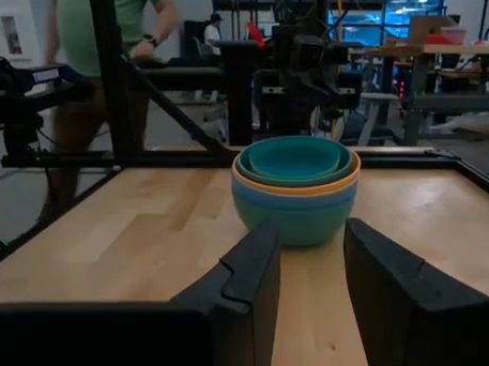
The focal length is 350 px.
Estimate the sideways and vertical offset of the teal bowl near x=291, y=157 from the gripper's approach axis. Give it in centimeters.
right: 1.3; down: 10.4

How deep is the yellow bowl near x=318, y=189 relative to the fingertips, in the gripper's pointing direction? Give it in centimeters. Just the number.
26.9

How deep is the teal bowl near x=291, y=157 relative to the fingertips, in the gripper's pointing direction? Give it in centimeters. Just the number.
40.3

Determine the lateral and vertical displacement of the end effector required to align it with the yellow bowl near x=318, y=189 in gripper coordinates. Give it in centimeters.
right: 3.8; down: 10.0

